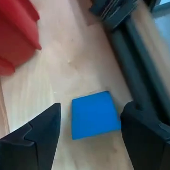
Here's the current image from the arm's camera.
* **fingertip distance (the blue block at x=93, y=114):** 3 mm
